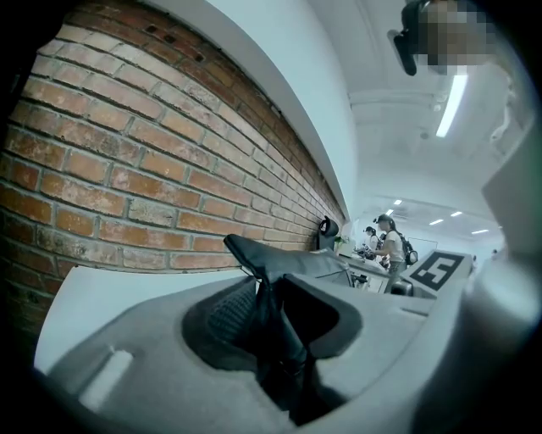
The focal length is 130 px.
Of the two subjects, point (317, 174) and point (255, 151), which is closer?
point (255, 151)

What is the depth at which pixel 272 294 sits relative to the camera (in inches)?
3.75

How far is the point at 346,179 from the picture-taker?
1243mm

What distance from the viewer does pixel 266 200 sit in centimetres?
54.5

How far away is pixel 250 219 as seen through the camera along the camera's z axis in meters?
0.492

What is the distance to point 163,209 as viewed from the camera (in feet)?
0.848

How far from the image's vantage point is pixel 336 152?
794 mm

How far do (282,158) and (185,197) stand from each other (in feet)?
1.496

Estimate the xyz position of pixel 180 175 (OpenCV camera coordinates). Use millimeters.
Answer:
(-228, -100, 278)

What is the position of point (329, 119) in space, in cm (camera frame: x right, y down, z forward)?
(34.0, -55.9, 60.7)

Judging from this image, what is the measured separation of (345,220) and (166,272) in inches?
120.18

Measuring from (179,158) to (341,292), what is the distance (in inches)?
15.23

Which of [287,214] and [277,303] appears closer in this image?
[277,303]

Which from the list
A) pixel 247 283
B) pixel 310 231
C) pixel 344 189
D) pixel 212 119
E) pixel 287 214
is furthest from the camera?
pixel 344 189

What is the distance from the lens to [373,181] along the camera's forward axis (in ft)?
8.262

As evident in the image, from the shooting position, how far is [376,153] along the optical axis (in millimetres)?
2132

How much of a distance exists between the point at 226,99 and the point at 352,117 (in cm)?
187.5

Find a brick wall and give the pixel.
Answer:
[127,169]
